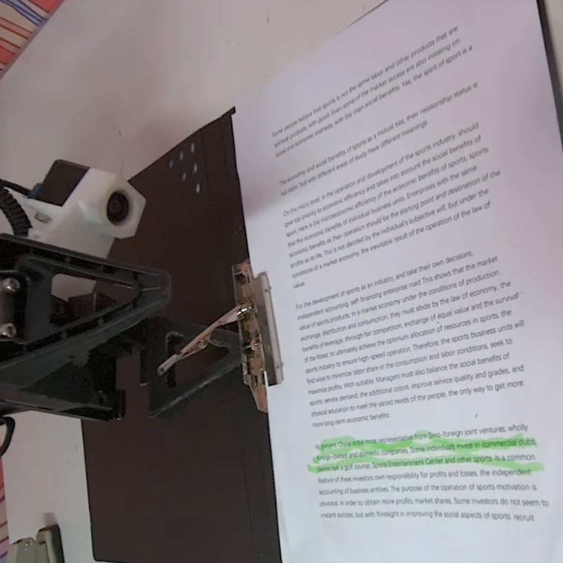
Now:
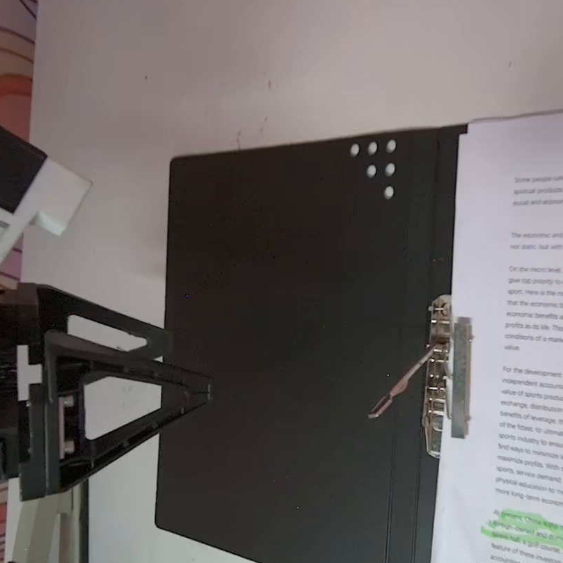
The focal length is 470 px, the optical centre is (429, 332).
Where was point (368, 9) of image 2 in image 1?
[161, 47]
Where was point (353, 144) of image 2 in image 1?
[170, 159]
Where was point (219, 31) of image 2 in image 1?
[77, 113]
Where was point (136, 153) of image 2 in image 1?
hidden
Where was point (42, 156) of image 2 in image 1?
moved
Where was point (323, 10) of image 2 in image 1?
[135, 63]
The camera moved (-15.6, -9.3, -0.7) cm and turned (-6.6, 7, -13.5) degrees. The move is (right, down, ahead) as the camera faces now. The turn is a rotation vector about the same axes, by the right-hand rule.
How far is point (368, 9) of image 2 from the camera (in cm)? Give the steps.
Match in image 1: (161, 47)
Lens distortion: small, but non-square pixels can throw off triangulation
Depth by eye ~ 33.3 cm
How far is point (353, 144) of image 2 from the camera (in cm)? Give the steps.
Match in image 1: (170, 159)
Lens distortion: small, but non-square pixels can throw off triangulation
Depth by eye ~ 33.6 cm
